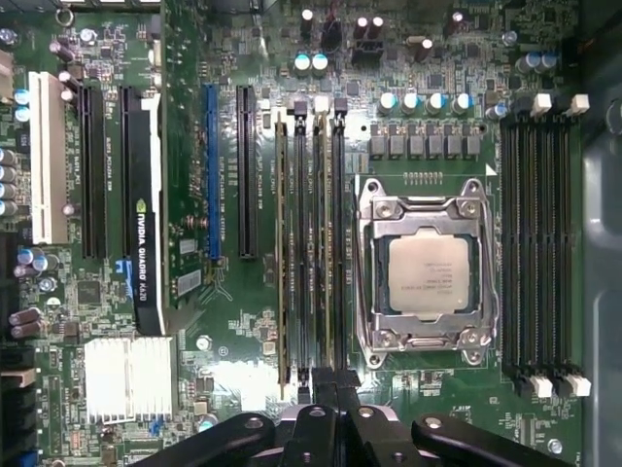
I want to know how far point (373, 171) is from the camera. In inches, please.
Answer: 8.3 inches
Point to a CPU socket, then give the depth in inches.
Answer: (427, 273), 8.1 inches
